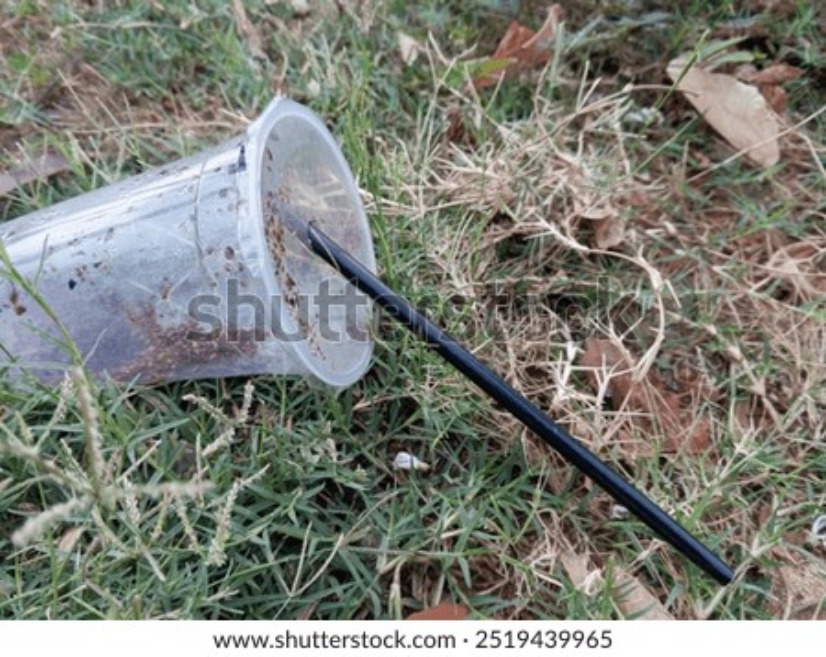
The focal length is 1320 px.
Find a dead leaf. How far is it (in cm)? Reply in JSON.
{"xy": [647, 399], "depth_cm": 45.8}
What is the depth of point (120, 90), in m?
0.540
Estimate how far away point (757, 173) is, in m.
0.523
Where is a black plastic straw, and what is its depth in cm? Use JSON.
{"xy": [509, 400], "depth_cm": 41.5}
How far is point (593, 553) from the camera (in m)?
0.431
